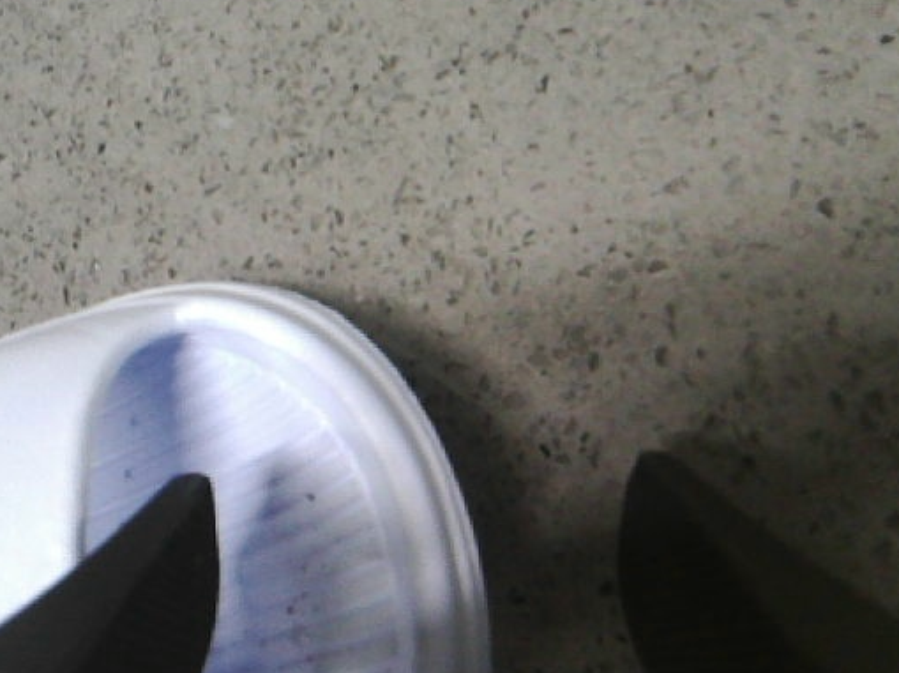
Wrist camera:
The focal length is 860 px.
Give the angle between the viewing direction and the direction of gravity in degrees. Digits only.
26

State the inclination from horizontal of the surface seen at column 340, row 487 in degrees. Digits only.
30

